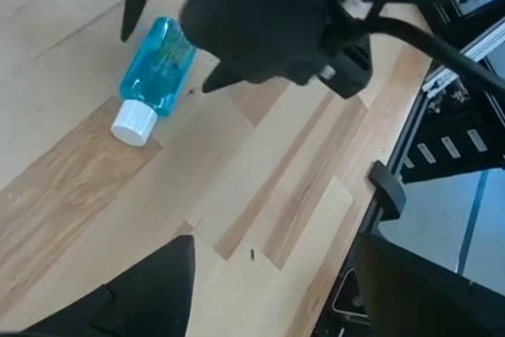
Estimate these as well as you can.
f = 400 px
Width across the white cap, please. Answer in a sentence.
=> Measured across, the white cap comes to 22 millimetres.
How far off is the white cap from whoever took this picture? Answer in a sentence.
=> The scene depth at the white cap is 238 millimetres.
How far back from the lens is the small blue bottle? Answer in a sentence.
=> The camera's distance to the small blue bottle comes out to 250 millimetres.
